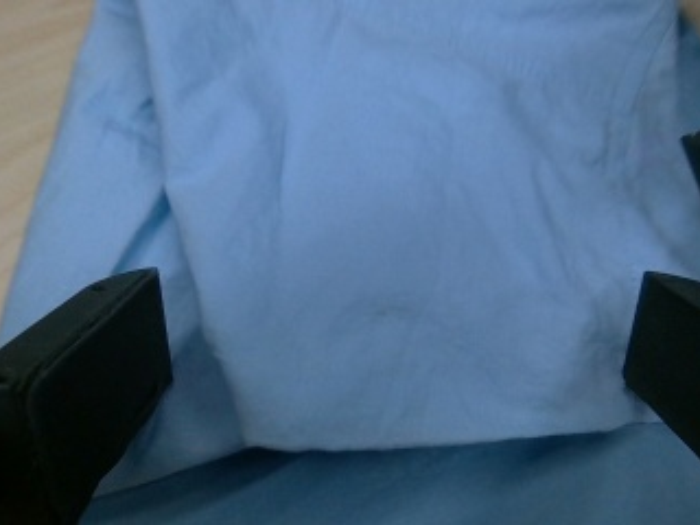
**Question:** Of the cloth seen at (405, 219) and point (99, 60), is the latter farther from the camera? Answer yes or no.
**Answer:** yes

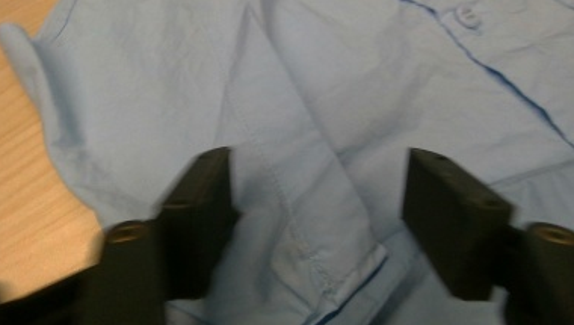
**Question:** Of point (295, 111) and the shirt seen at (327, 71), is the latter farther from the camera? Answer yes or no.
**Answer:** yes

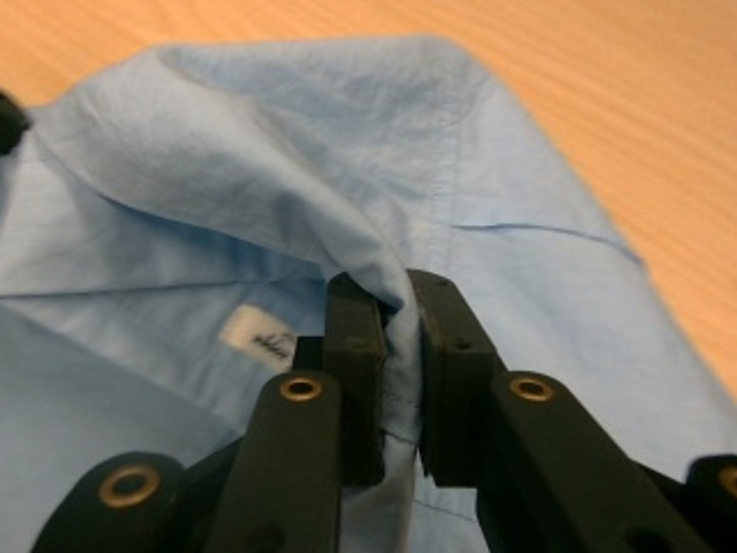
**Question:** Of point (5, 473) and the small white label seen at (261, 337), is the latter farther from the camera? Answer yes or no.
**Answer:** yes

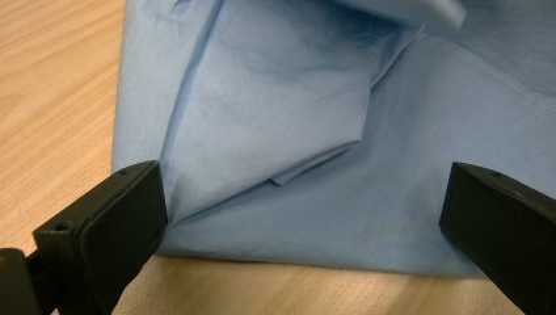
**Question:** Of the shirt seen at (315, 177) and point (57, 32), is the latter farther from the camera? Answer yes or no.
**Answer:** yes

